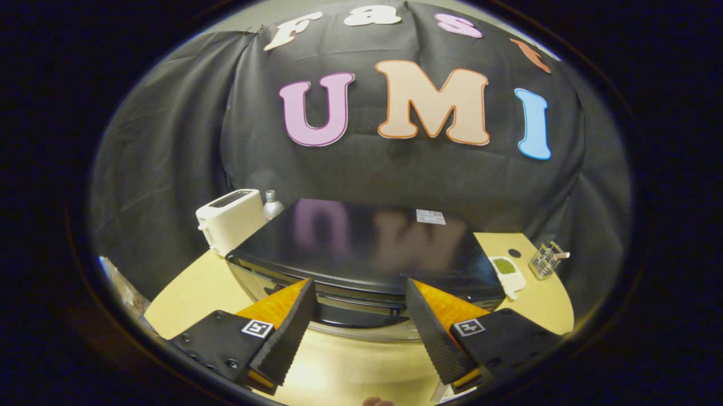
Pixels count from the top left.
Of point <314, 278> and point <426, 88>, is the latter farther from the camera? Reply YES or NO.
=> YES.
How far from the camera would you say point <492, 299> is? Report lengths in m. Leave out the unit.
=> 0.134
Range to point <484, 119>? Report lengths in m. Leave out the unit.
=> 0.436
the depth at point <507, 213>? Report lengths in m. Leave out the unit.
=> 0.573
Let me know the depth of point <315, 174>. Report lengths in m. Leave out the unit.
=> 0.663
Depth estimate for point <293, 131>, please. Report lengths in m. Leave out the unit.
=> 0.588
